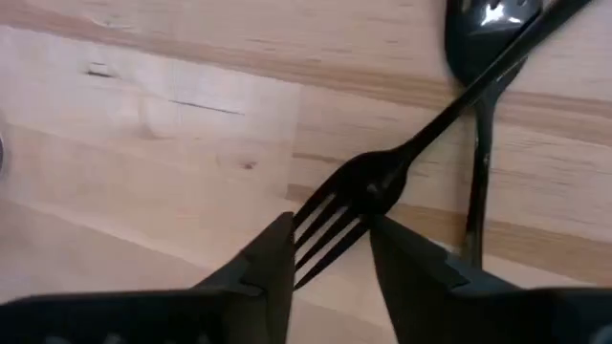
- What is the distance between the camera and the black fork at (356, 205)?
a. 11.2 cm
b. 24.2 cm
- a
- What is the distance between the camera and the desk at (171, 115)?
a. 6.3 cm
b. 12.0 cm
- b
- What is the distance between the camera and the black spoon at (483, 57)?
a. 31.5 cm
b. 8.8 cm
c. 13.5 cm
d. 20.6 cm
- b
- What is the distance between the camera and the spot at pixel (399, 225)?
a. 3.5 cm
b. 9.3 cm
c. 5.7 cm
- b
- What is the distance between the camera and the spot at pixel (207, 259)?
a. 23.9 cm
b. 13.7 cm
c. 41.7 cm
- b
- What is the distance between the camera and the spot at pixel (83, 211)?
a. 7.9 cm
b. 14.7 cm
c. 4.2 cm
d. 2.2 cm
- b
- Please compute the straight-line distance between the black fork at (356, 205) and the black spoon at (483, 57).
a. 1.3 cm
b. 2.8 cm
c. 6.1 cm
- c
- Estimate the depth separation of the spot at pixel (171, 69) relative to the spot at pixel (551, 70).
a. 1.4 cm
b. 2.8 cm
c. 0.7 cm
- b
